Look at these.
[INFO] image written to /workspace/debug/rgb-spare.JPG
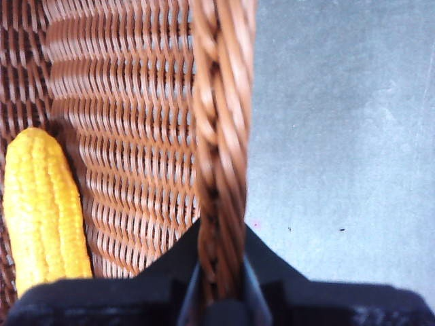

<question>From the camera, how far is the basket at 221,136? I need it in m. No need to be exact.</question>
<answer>0.08</answer>
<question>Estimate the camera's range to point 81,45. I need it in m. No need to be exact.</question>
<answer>0.20</answer>
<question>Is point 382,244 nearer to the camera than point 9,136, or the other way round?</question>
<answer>point 9,136</answer>
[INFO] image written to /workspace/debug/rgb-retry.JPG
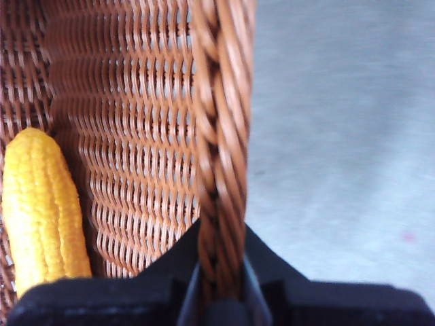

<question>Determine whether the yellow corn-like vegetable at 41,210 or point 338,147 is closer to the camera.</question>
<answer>yellow corn-like vegetable at 41,210</answer>
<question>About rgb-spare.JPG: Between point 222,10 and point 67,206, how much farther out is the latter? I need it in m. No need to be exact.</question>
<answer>0.13</answer>
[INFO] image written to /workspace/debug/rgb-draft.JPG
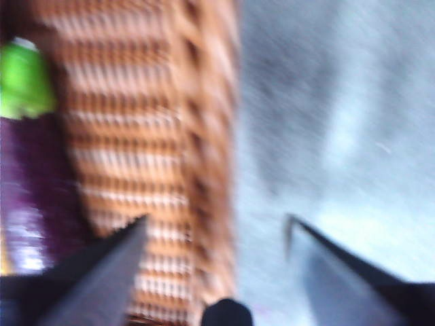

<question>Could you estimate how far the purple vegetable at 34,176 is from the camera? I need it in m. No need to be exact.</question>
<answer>0.14</answer>
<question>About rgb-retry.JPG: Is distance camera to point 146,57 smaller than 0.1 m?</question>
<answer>no</answer>
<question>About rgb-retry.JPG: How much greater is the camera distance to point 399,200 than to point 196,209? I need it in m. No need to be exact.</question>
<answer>0.14</answer>
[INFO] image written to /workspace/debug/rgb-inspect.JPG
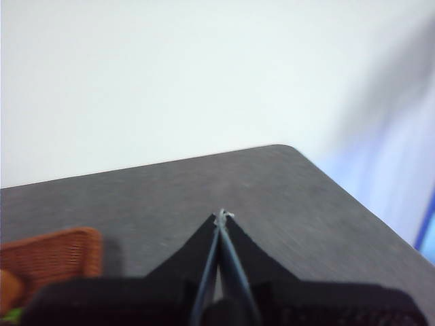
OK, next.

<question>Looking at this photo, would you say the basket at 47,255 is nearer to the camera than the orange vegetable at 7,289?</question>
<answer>no</answer>
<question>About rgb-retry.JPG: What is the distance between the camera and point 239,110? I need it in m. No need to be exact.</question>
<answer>0.08</answer>
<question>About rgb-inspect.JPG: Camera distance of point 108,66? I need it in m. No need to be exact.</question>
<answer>0.63</answer>
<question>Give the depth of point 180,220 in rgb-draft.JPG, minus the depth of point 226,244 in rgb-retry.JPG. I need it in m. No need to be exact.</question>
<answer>0.08</answer>
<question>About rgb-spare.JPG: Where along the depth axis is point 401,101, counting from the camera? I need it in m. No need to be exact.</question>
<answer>0.31</answer>
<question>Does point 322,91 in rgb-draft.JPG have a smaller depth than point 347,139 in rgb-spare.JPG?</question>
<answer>yes</answer>
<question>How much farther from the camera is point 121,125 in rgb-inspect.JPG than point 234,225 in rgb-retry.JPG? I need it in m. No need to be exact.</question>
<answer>0.61</answer>
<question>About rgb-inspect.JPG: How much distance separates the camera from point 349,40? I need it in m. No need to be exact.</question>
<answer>0.76</answer>
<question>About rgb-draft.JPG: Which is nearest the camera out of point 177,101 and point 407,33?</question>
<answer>point 407,33</answer>
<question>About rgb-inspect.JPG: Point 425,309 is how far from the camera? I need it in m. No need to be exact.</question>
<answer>0.40</answer>
